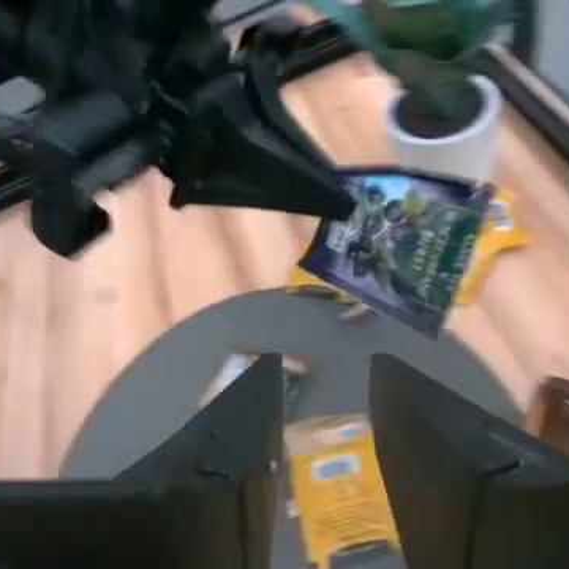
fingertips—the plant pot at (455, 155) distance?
36 centimetres
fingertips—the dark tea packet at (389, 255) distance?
12 centimetres
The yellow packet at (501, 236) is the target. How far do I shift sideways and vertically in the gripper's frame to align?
17 centimetres right, then 5 centimetres down
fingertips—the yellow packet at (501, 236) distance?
36 centimetres
